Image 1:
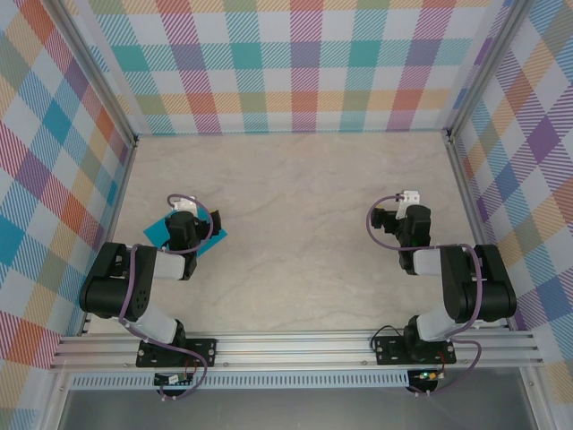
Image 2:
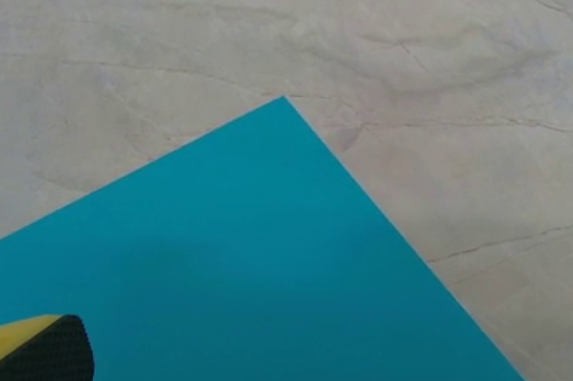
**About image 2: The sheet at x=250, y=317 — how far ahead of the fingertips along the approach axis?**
Around 1.7 inches forward.

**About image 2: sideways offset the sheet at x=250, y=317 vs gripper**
Maybe 1.1 inches to the left.

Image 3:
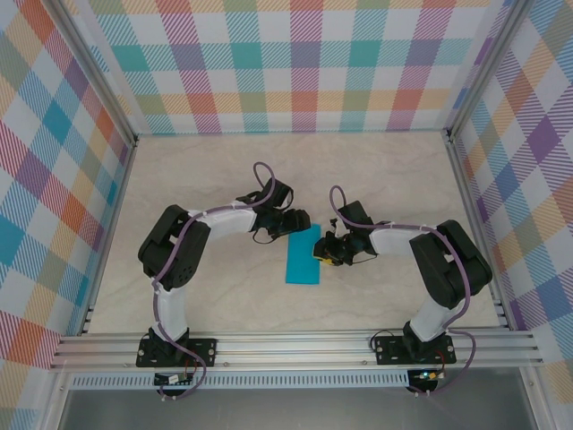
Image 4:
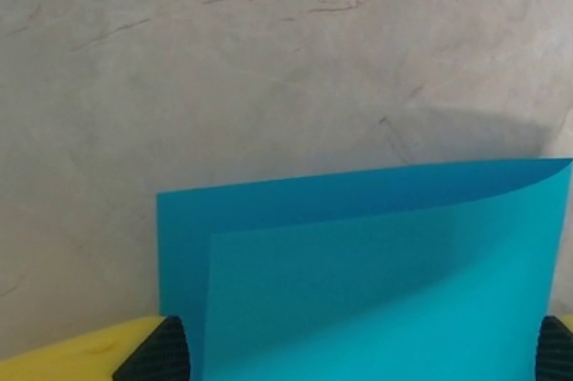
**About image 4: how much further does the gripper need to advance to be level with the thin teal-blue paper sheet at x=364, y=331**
Approx. 0.7 inches.

